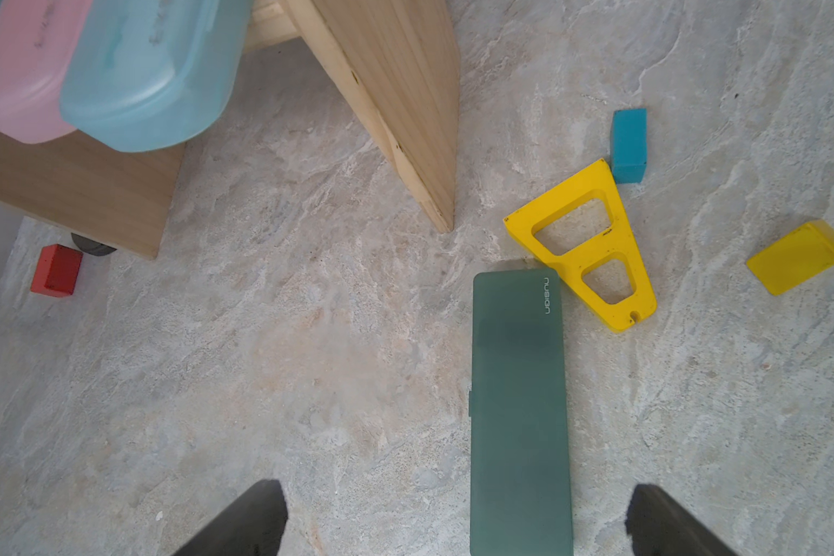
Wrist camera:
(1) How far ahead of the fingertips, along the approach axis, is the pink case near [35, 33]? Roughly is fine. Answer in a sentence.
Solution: Ignoring sideways offset, the pink case near [35, 33] is ahead of the fingertips along the tool axis by 0.13 m.
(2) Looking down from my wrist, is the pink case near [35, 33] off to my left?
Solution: yep
